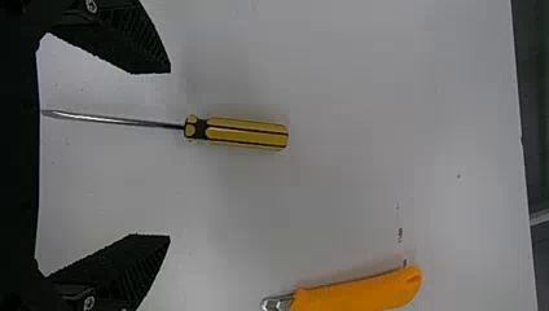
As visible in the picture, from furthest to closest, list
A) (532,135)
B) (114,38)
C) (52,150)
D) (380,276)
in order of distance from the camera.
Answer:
(532,135)
(380,276)
(52,150)
(114,38)

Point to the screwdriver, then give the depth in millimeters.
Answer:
(250, 134), 211 millimeters

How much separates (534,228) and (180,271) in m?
1.599

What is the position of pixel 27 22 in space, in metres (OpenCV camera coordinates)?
(-0.075, -0.040, 0.085)

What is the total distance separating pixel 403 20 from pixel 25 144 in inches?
9.90

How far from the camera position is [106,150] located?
219 mm

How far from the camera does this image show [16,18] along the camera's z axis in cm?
8.3

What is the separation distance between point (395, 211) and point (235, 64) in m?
0.197

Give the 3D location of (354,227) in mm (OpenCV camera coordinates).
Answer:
(75, 69, 263)

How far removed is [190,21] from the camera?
0.676 ft

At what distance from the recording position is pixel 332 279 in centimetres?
27.3

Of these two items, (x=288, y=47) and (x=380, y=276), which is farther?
(x=380, y=276)

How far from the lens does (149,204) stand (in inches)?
9.18

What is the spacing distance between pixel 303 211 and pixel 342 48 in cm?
14.3

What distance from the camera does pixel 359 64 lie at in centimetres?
22.9

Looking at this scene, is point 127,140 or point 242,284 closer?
point 127,140

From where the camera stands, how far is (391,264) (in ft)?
0.914

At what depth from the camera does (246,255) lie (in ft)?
0.839
